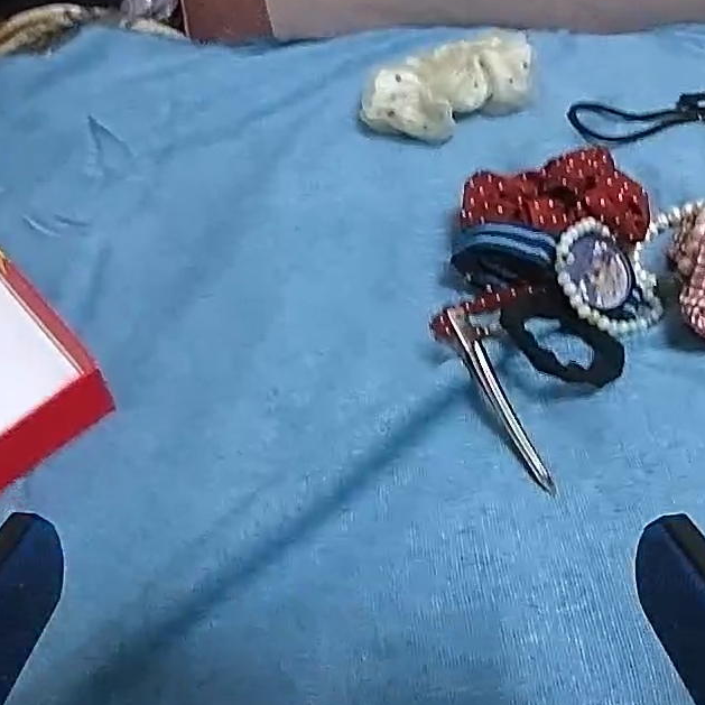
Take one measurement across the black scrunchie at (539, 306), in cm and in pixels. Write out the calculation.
True size ~ 5.5 cm
Edge pixels: (510, 302), (611, 381)
Size in the image = sqrt((611 - 510)**2 + (381 - 302)**2) = 128 px
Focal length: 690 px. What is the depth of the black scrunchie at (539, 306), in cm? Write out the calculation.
Depth = focal length * true size / size in the image = 690 * 5.5 / 128 = 29.6 cm
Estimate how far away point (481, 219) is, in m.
0.33
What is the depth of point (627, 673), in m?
0.19
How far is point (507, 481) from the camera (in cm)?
24.9
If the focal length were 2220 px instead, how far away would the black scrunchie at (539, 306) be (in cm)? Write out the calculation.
Depth = focal length * true size / size in the image = 2220 * 5.5 / 128 = 95.4 cm
